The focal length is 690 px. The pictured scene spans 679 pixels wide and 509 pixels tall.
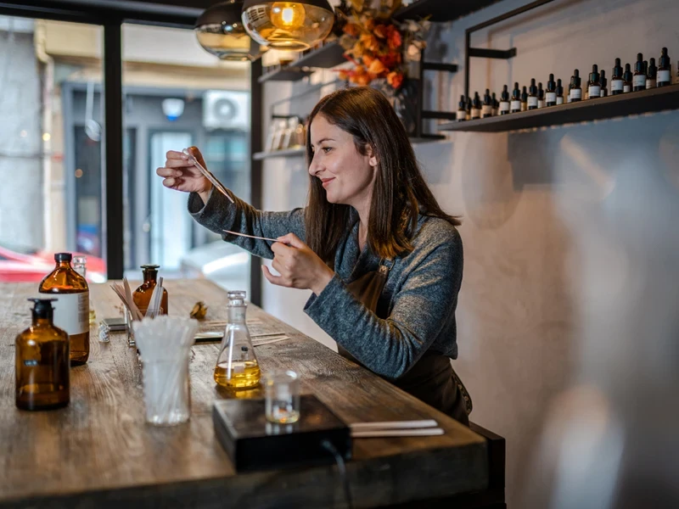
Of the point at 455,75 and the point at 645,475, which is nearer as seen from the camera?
the point at 645,475

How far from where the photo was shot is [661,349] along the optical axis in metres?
1.97

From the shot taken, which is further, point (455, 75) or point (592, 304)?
point (455, 75)

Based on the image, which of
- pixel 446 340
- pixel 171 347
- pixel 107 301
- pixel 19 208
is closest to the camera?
pixel 171 347

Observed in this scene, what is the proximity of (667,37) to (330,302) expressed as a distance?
1273mm

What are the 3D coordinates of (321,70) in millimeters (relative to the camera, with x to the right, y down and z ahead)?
(-107, -1078, 4067)

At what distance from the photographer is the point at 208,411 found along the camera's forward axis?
3.78 feet

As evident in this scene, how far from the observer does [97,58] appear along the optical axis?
4.51m

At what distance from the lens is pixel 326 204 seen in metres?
1.99

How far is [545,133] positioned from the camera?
7.81ft

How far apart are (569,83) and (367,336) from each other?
3.90 ft

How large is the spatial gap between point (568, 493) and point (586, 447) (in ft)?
0.64

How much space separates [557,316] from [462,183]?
737mm

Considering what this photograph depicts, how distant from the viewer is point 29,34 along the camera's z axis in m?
4.33

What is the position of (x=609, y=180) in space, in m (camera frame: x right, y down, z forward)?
(0.83, -0.23, 2.12)

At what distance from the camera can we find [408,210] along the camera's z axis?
174 cm

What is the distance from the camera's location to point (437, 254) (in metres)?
1.56

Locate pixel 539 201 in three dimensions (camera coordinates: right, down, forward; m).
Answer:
(0.70, -0.19, 2.42)

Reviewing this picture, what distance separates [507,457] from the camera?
8.58 ft

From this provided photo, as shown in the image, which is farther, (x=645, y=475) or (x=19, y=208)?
(x=19, y=208)

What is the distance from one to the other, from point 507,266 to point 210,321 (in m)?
1.16

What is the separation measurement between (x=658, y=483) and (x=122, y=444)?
164 cm

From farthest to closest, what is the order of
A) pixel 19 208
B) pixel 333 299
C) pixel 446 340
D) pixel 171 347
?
pixel 19 208 > pixel 446 340 > pixel 333 299 > pixel 171 347
